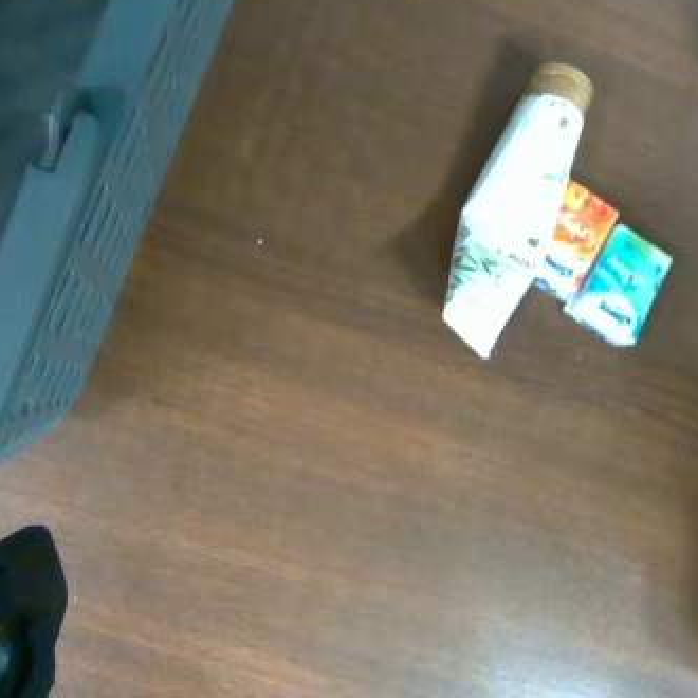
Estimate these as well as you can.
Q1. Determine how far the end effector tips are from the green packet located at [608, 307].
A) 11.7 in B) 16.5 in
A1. B

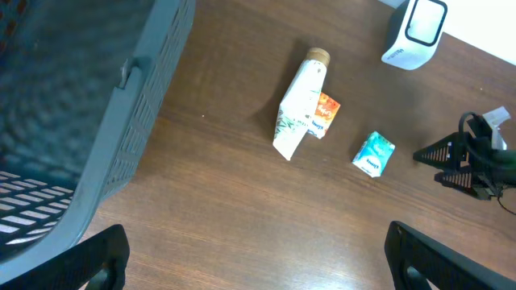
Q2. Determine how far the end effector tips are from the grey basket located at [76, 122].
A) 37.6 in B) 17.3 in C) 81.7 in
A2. B

